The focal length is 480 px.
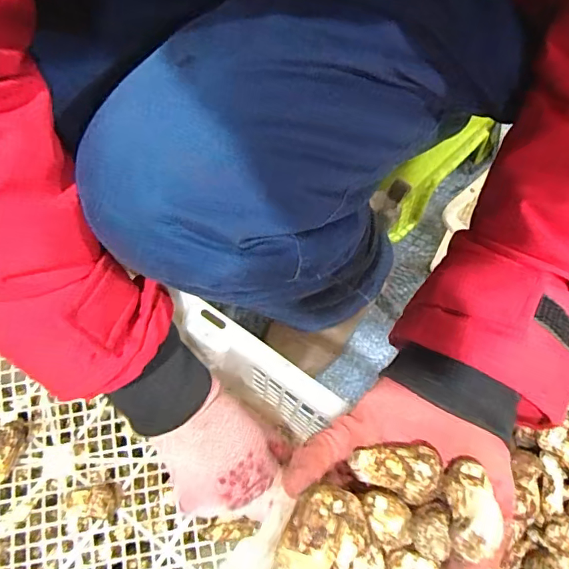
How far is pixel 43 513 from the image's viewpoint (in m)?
0.44

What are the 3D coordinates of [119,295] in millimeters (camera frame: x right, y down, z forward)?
(-100, 7, 291)

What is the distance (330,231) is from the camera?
27.9 centimetres

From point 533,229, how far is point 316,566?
0.21 m

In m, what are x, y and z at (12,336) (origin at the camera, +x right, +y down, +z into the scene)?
(-0.156, 0.030, 0.274)

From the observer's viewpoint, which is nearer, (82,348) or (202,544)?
(82,348)

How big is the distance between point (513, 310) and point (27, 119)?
26.6 cm

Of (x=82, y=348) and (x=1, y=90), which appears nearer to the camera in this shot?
(x=1, y=90)

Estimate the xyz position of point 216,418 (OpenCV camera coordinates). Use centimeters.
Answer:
(-4.9, 9.7, 34.5)

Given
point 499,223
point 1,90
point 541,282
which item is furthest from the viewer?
point 499,223

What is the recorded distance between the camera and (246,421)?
1.175 feet

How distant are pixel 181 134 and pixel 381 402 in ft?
0.61

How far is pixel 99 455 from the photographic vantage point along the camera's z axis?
458 millimetres

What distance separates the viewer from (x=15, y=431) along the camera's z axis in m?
0.44

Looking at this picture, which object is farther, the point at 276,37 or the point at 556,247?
the point at 556,247

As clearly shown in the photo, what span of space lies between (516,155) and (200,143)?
0.19m

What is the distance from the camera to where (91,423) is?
1.534ft

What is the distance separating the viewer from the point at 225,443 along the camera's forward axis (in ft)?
1.14

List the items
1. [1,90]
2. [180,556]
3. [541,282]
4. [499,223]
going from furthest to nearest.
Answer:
[180,556]
[499,223]
[541,282]
[1,90]

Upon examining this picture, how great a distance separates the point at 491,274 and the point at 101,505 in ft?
1.23

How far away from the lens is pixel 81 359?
271mm

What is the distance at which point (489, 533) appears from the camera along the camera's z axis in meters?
0.22

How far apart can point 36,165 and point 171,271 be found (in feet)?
0.28
